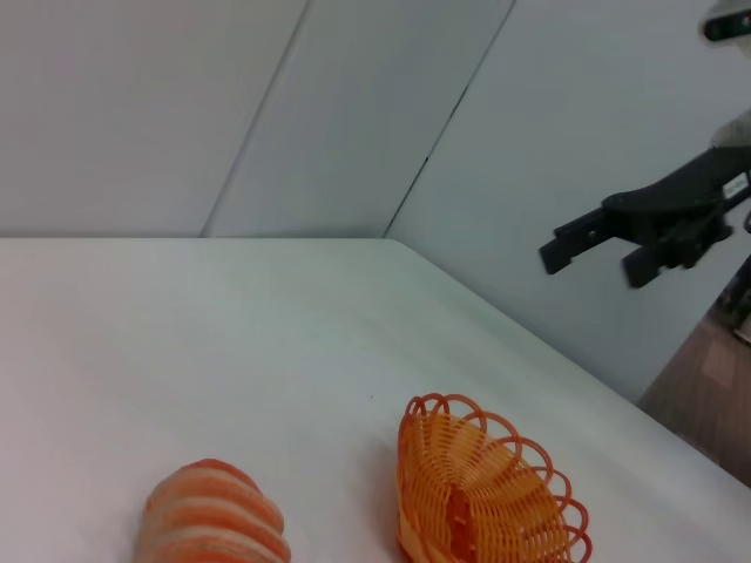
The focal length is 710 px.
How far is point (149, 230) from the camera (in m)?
0.581
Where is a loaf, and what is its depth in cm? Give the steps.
Pixel: (217, 516)
Edges: (143, 510), (278, 510)
Apparent size = 278 - 143 = 135 px
Physical size ≈ 5.6 cm
Depth = focal length * physical size / apparent size = 710 * 5.6 / 135 = 29.5 cm
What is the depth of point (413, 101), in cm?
82.1
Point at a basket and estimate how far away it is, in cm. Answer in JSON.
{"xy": [487, 494], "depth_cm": 41.1}
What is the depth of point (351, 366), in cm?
55.9
